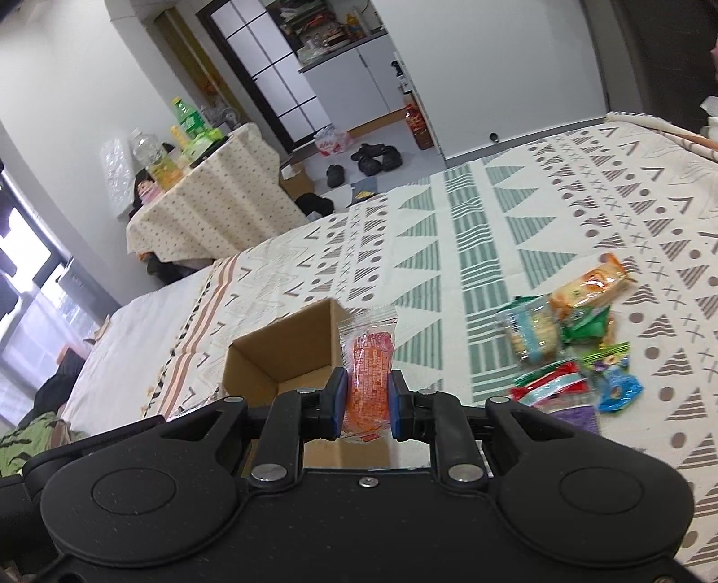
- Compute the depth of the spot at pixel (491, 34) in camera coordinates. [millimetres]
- Looks like 1056mm.
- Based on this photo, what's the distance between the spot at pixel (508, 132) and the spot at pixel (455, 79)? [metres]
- My estimate is 0.368m.
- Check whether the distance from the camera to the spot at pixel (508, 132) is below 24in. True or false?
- False.
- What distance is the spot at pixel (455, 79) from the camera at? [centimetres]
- I'd estimate 126.2cm.
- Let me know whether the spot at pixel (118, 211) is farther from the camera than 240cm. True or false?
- False.
